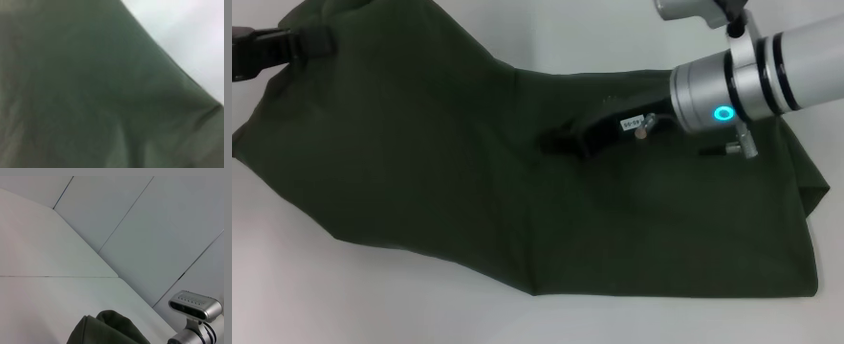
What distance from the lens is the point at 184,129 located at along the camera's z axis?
9.07 inches

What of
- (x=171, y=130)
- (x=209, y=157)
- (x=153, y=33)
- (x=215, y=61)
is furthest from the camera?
(x=153, y=33)

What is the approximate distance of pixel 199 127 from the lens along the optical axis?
22.4 centimetres

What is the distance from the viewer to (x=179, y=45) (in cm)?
34.1

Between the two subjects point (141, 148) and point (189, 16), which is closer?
point (141, 148)

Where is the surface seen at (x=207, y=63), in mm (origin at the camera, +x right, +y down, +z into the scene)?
(126, -28, 288)

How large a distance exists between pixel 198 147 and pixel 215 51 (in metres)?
0.15

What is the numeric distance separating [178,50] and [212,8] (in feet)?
0.35

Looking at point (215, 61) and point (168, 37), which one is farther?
point (168, 37)

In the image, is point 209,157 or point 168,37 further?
point 168,37

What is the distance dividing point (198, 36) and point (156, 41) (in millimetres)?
71

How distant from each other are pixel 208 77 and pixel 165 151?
112mm

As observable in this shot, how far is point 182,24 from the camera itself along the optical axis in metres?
0.38

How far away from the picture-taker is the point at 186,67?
30.2 centimetres

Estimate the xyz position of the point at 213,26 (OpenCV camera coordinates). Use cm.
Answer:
(15.5, -9.1, 33.4)

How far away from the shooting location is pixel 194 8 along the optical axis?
1.280ft

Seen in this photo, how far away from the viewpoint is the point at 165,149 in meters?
0.23

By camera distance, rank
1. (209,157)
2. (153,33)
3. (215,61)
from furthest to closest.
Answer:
(153,33) → (215,61) → (209,157)

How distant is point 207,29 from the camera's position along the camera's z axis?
13.21 inches

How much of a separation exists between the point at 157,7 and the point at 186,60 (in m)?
0.20

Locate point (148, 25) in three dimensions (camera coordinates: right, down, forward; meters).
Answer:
(0.069, -0.121, 0.428)

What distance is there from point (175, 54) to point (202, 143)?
0.523 ft

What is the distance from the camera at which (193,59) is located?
30.5cm
